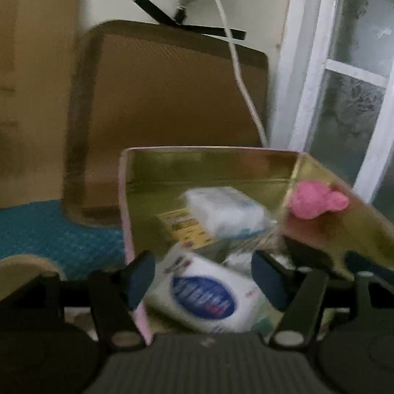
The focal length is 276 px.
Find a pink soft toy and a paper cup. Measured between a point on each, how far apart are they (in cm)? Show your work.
Pink soft toy: at (315, 200), depth ≈ 36.3 cm
Paper cup: at (15, 271), depth ≈ 17.3 cm
Offset across the image ≈ 30.7 cm
Depth offset = 36.3 - 17.3 = 19.0 cm
Total distance = sqrt(offset across the image^2 + depth offset^2) = sqrt(30.7^2 + 19.0^2) = 36.1 cm
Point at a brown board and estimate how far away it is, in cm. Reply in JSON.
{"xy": [170, 93], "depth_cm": 40.4}
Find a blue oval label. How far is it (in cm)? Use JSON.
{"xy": [208, 297], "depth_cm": 21.7}
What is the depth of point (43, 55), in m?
0.292
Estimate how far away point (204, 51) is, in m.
0.397
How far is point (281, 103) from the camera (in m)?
0.544
